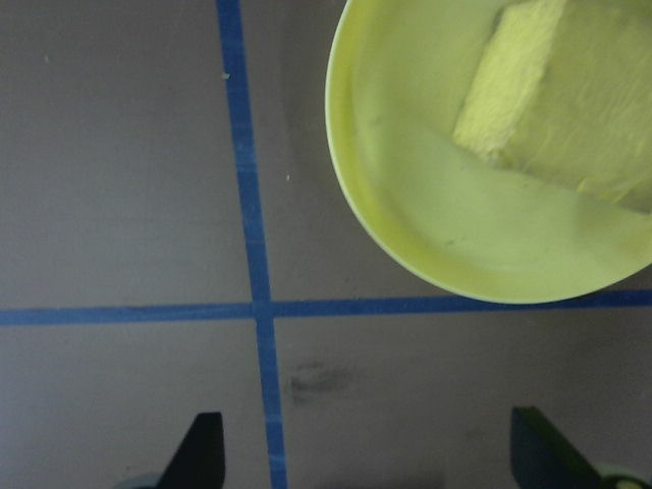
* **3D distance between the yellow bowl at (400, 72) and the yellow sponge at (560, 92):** 76mm
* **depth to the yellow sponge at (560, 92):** 150mm
